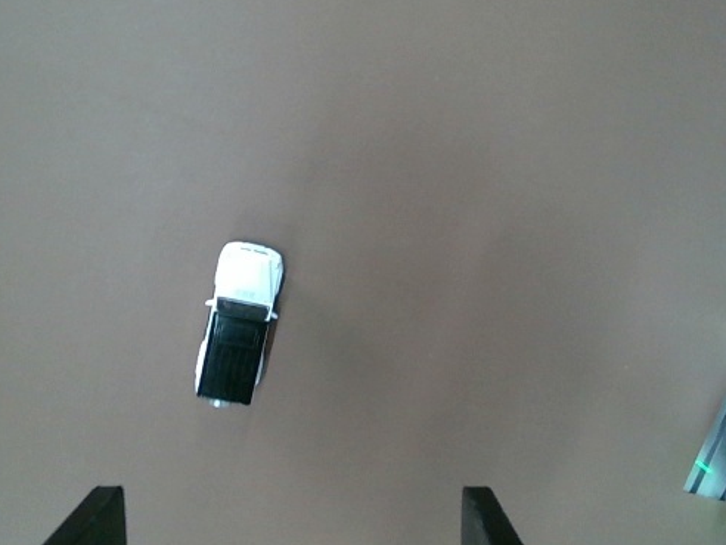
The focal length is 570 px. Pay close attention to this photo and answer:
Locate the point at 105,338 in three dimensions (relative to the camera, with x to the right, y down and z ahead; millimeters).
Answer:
(-214, 55, 461)

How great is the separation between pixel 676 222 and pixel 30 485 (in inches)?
24.42

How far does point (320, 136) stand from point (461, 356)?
23.1 cm

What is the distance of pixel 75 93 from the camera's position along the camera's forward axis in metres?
0.423

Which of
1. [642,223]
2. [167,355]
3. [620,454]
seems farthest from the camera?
[620,454]

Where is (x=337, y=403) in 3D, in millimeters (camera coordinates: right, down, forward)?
(-24, 117, 510)

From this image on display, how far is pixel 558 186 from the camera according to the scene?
1.672 ft

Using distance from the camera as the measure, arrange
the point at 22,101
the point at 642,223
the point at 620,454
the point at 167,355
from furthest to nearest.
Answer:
the point at 620,454, the point at 642,223, the point at 167,355, the point at 22,101

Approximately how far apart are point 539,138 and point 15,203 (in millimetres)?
431

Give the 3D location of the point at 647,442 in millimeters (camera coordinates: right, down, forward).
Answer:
(280, 168, 577)

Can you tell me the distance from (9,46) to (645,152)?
20.73 inches

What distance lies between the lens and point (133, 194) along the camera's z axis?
445 mm

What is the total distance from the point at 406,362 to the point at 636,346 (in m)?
0.224

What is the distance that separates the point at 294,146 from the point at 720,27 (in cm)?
38.3

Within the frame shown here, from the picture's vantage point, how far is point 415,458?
1.752 feet

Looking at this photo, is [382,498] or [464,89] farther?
[382,498]

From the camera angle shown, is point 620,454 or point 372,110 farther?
point 620,454

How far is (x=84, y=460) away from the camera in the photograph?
0.476 meters

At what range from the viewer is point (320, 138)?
46.4 centimetres

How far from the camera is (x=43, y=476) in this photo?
18.58 inches

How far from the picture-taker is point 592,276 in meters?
0.532

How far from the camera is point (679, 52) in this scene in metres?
0.507

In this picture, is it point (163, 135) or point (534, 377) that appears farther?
point (534, 377)
